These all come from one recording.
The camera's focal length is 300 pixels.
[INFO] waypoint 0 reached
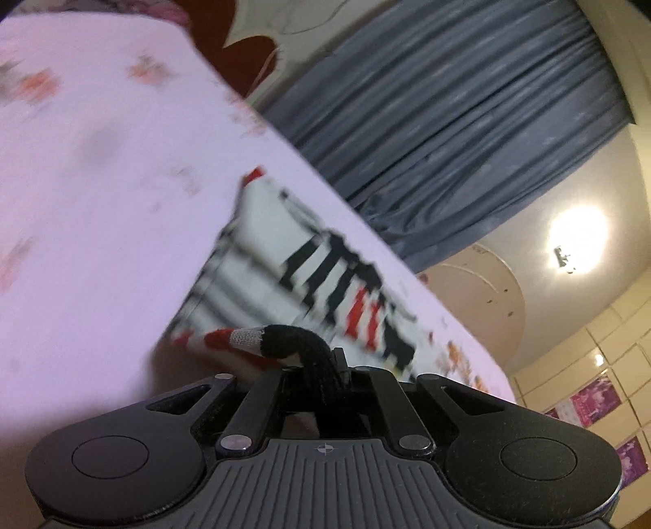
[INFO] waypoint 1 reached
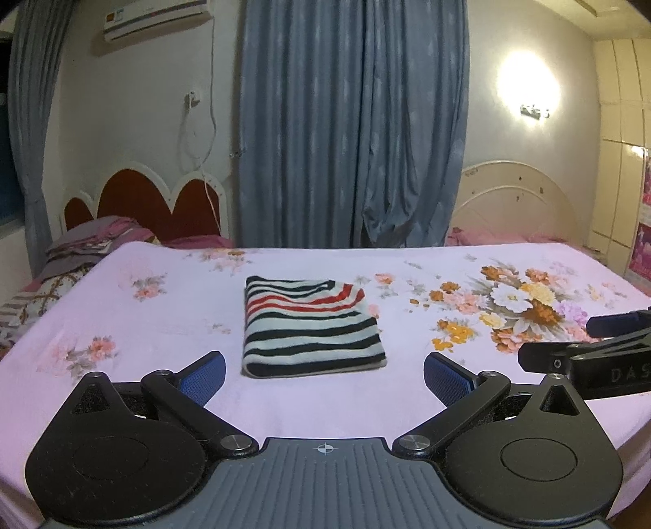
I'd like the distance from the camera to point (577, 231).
213.0 cm

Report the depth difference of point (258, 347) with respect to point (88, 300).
-10.5 cm

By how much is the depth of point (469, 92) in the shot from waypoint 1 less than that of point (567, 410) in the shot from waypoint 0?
30.2 cm

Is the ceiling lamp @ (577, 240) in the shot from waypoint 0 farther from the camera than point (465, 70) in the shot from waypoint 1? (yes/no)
Yes

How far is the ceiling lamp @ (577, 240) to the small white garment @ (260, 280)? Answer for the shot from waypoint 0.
265.6 cm

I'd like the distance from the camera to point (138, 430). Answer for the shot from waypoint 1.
6.2 cm

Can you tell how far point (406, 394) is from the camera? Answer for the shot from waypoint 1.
40.0 cm

